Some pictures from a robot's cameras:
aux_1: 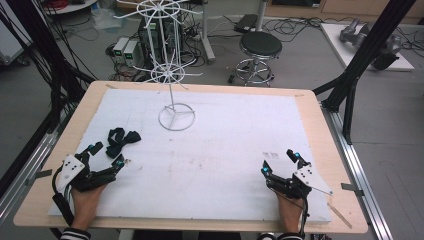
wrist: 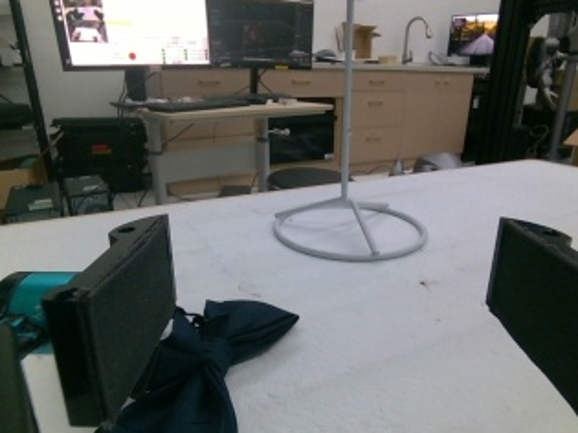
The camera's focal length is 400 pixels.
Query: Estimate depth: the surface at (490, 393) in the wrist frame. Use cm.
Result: About 17.9 centimetres.
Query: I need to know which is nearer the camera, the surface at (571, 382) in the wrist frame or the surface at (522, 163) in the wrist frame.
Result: The surface at (571, 382) in the wrist frame.
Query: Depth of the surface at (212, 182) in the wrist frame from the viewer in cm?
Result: About 269.5 centimetres.
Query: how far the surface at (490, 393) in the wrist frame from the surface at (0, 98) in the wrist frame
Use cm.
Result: About 321.7 centimetres.
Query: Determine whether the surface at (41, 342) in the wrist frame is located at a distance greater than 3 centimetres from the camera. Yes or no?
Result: Yes.
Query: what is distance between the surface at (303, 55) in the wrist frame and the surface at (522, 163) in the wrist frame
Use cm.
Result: About 155.2 centimetres.
